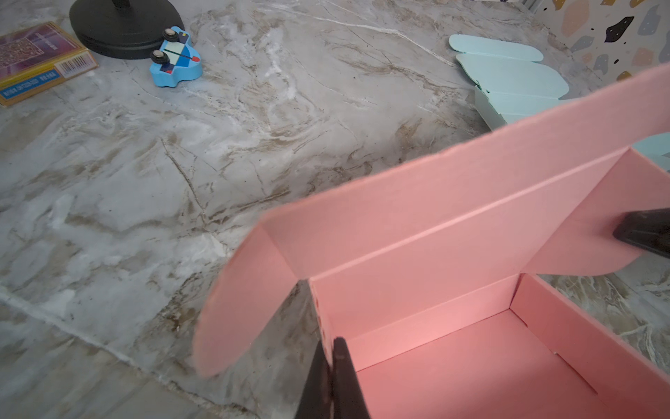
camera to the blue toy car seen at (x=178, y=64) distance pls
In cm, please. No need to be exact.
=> 26 centimeters
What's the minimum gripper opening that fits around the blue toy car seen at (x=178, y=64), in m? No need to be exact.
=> 0.05 meters
